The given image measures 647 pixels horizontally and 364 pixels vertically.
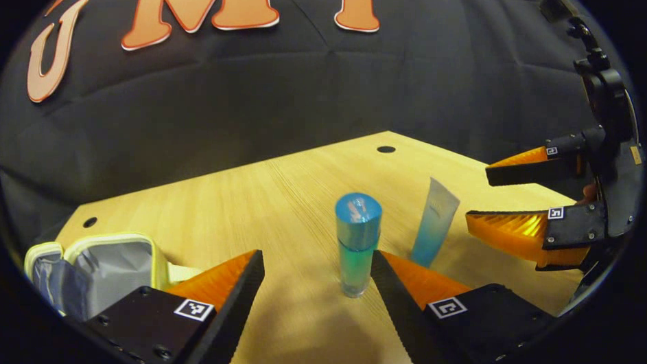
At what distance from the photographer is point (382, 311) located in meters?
0.206

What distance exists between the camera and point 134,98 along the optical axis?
33.7 centimetres

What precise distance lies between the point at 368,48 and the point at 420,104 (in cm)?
34.1

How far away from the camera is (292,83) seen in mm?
513

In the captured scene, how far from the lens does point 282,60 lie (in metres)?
0.464

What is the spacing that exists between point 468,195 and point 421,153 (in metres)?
0.234

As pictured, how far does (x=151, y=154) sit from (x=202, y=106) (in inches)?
7.95

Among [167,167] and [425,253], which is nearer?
[425,253]

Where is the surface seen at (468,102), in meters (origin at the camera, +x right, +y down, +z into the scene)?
(0.563, -0.324, 0.654)

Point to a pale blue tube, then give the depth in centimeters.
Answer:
[434, 223], 20.3 centimeters

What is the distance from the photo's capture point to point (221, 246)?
1.031 feet

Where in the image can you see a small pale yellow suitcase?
[103, 262]

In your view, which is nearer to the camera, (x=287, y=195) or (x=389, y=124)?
(x=287, y=195)

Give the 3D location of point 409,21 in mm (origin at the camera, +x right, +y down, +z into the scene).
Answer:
(317, -623, 527)

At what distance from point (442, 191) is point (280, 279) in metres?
0.227

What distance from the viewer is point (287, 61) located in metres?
0.471

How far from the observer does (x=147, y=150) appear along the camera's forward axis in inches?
16.77

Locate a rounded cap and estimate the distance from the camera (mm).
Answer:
[356,245], 162 mm

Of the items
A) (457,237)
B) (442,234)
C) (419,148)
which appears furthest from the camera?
(419,148)

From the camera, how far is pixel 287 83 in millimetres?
507
